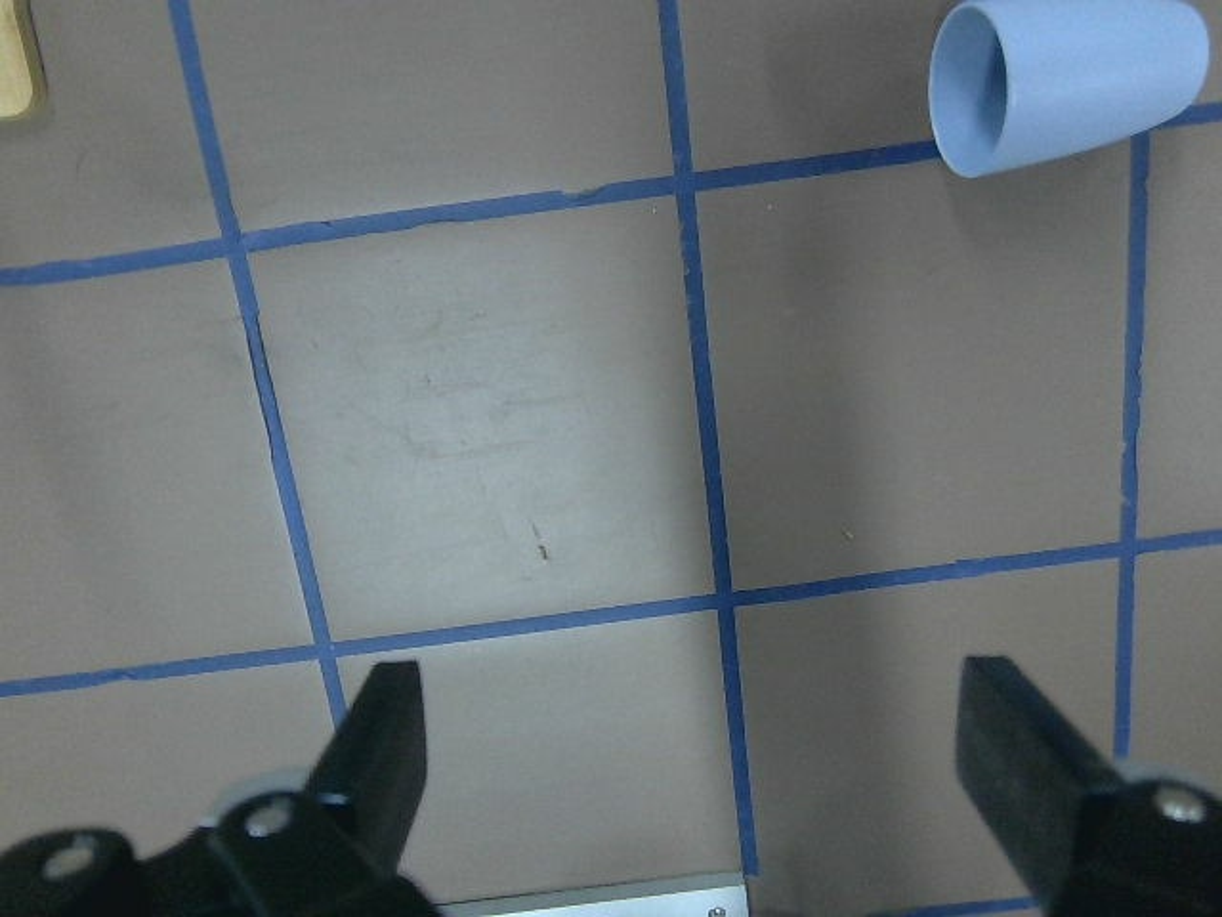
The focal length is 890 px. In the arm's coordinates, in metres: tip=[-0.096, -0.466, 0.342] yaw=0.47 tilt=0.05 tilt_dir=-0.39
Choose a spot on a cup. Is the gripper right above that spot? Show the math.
Cup: at (1037, 81)
Where the gripper would land: (639, 373)
Gap right in the image ~ 0.173 m
Gap up in the image ~ 0.136 m
Image right, in the arm's axes = (cos(yaw), sin(yaw)) = (cos(0.47), sin(0.47)) = (0.892, 0.453)
Image up, in the arm's axes = (-sin(yaw), cos(yaw)) = (-0.453, 0.892)
Move = gap right * image right + gap up * image up = 0.173 * (0.892, 0.453) + 0.136 * (-0.453, 0.892) = (0.093, 0.200) m
New position = tip + move = (-0.096, -0.466) + (0.093, 0.200) = (-0.003, -0.266) m
Distance to move = sqrt(0.093**2 + 0.200**2) = 0.221 m
Lined up (within 0.02 m)? 0.221 >= 0.02, so no
